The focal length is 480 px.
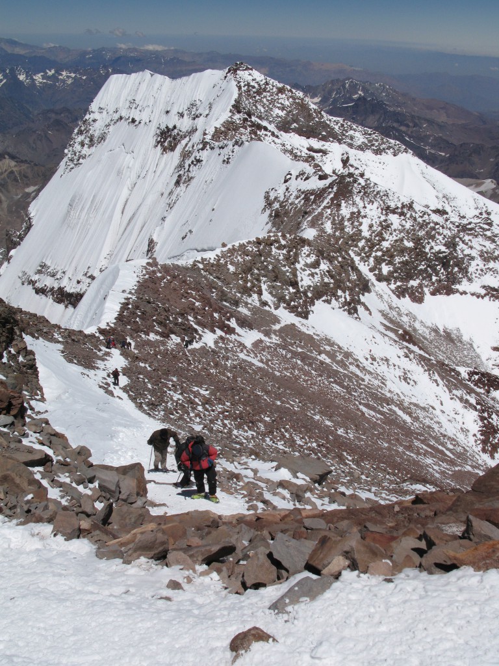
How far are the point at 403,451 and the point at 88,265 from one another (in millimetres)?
68453

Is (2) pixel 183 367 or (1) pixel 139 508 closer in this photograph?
(1) pixel 139 508

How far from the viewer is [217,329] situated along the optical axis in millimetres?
22375

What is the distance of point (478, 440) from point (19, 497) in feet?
91.3

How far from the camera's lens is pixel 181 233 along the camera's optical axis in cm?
5591

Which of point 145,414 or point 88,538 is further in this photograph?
point 145,414

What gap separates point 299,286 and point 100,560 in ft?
91.5

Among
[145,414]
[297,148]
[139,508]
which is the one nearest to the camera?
[139,508]

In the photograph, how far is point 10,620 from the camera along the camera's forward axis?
15.3 feet

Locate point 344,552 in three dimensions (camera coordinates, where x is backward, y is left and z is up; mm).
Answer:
(-5234, -1032, -2393)

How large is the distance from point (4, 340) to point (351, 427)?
1335 centimetres

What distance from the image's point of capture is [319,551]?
5352mm

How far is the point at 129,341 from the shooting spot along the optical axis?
17.7 metres

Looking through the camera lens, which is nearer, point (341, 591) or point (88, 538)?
point (341, 591)

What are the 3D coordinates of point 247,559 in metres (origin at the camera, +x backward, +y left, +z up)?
(-5.83, 0.02, -2.75)

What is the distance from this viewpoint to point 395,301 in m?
43.0

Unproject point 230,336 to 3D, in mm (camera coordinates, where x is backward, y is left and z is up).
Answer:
(-22578, 872, -168)

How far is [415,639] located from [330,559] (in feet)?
3.98

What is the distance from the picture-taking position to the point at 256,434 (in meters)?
14.9

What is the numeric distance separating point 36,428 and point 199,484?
3.33 m

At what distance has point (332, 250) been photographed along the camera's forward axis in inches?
1526

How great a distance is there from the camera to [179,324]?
20297mm

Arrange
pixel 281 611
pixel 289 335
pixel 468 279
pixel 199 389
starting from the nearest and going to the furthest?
pixel 281 611 → pixel 199 389 → pixel 289 335 → pixel 468 279
